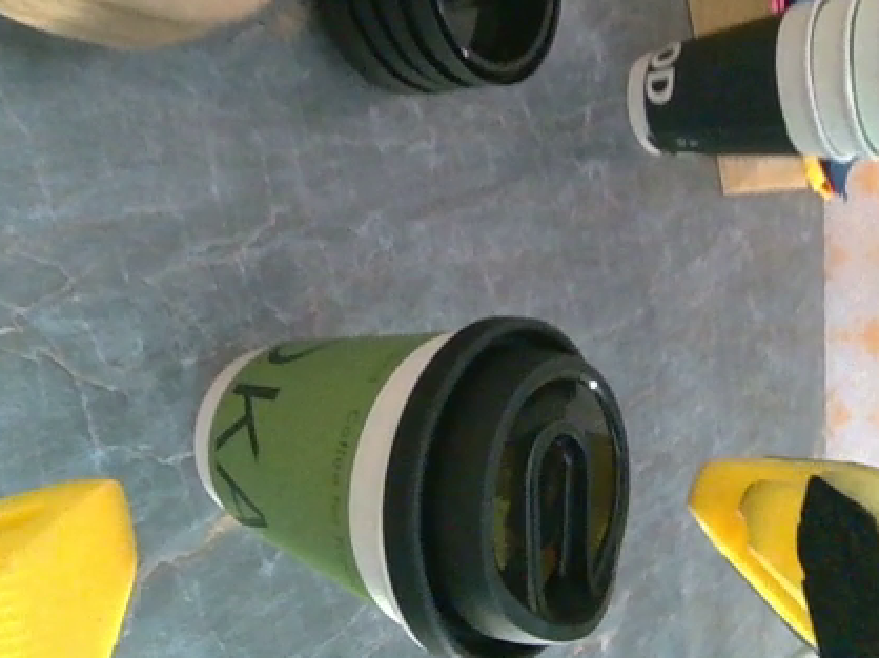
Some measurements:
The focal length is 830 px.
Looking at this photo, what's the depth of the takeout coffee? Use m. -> 0.188 m.
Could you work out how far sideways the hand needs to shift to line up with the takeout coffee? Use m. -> Left 0.009 m.
